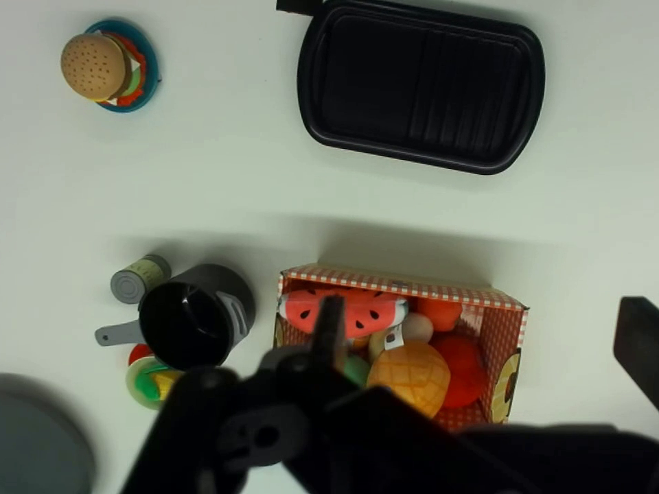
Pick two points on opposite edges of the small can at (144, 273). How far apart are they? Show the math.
True size ~ 6.9 cm
Opposite edges: (115, 297), (163, 259)
Apparent size = sqrt((163 - 115)**2 + (297 - 259)**2) = 61 px
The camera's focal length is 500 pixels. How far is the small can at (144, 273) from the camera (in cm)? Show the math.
Distance from the camera = focal length * true size / apparent size = 500 * 6.9 / 61 = 56.6 cm
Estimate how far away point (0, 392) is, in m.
0.704
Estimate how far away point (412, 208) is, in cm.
59.0
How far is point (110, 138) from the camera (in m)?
0.596
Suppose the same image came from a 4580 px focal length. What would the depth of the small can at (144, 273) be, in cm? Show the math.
Distance from the camera = focal length * true size / apparent size = 4580 * 6.9 / 61 = 518.1 cm
